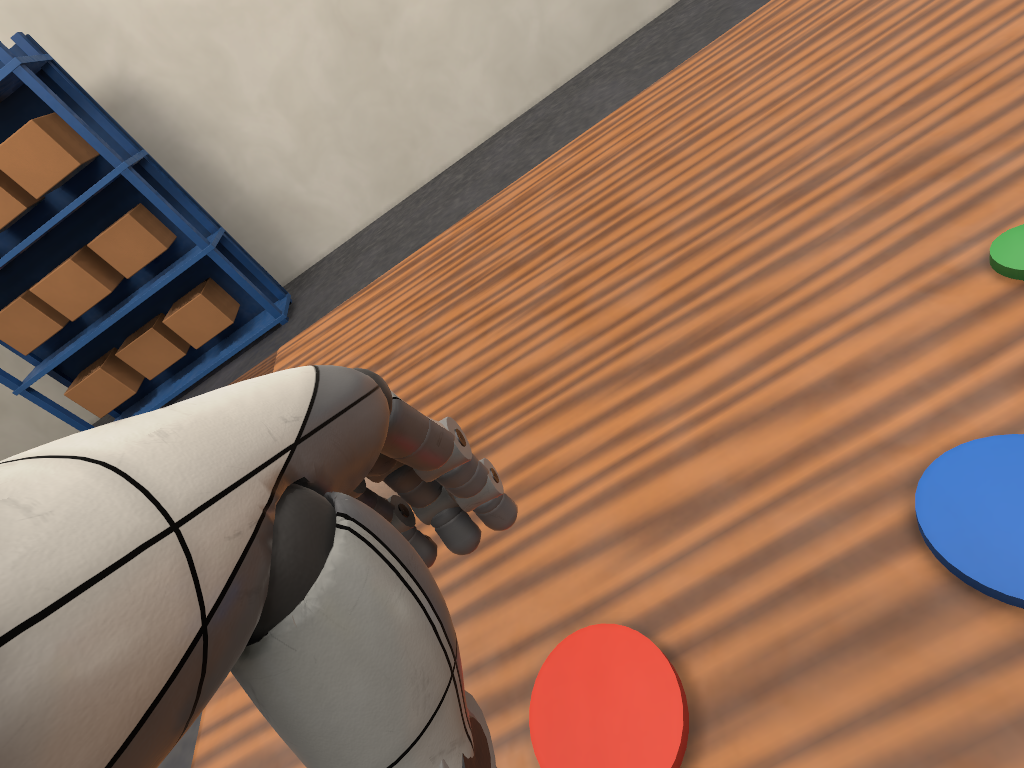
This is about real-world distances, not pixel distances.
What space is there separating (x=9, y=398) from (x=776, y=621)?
5510 mm

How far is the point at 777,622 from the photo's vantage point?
0.235 m

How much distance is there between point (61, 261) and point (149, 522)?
14.057 ft

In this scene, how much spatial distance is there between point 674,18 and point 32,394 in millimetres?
4787

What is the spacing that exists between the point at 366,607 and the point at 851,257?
0.382 m

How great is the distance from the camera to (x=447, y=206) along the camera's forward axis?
339.4 cm

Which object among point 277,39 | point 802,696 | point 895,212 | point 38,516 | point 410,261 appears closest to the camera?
point 38,516

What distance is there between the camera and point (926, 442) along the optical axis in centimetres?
25.2

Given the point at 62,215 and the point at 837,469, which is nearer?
the point at 837,469

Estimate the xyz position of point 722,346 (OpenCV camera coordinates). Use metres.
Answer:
(0.140, -0.025, 0.357)

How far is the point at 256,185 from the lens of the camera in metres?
3.717

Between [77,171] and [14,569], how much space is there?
3.956 m

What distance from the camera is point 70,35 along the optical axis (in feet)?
10.057

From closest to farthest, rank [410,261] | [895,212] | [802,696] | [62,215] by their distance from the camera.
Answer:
1. [802,696]
2. [895,212]
3. [410,261]
4. [62,215]

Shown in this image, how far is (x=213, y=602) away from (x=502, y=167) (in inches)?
140.24

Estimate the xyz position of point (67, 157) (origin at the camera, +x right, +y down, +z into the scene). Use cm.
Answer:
(-231.6, -118.0, 278.6)

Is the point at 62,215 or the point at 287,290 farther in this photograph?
the point at 287,290

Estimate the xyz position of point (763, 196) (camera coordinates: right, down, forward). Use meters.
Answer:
(0.208, -0.155, 0.441)

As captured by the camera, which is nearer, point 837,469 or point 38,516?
point 38,516

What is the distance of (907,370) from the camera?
0.919 ft

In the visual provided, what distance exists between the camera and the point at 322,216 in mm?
3934

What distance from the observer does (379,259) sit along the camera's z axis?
339.2 centimetres

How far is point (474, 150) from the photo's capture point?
12.854 feet
